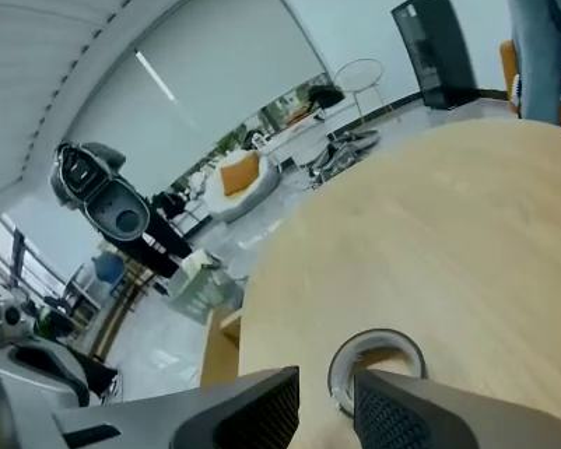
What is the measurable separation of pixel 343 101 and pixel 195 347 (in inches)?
107.62

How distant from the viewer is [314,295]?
7.27 inches

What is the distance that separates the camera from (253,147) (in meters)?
2.65

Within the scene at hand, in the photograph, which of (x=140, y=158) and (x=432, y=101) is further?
(x=140, y=158)

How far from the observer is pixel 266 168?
2.27m

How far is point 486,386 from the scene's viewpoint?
0.05 metres

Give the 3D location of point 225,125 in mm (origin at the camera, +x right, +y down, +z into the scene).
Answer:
(-703, -1249, 2664)

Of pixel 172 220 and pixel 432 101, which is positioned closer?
pixel 432 101

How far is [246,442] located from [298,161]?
91.84 inches

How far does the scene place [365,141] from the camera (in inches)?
64.00

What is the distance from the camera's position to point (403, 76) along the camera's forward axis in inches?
82.92

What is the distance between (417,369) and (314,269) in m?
0.14

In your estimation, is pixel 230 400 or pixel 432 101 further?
pixel 432 101

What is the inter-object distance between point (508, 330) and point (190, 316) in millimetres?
1127

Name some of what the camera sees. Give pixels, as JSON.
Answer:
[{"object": "ring", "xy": [377, 360]}]

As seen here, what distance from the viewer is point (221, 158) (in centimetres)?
285.8

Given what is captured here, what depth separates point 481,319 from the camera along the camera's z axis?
80 millimetres

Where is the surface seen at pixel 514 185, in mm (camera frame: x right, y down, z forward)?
(213, -50, 128)
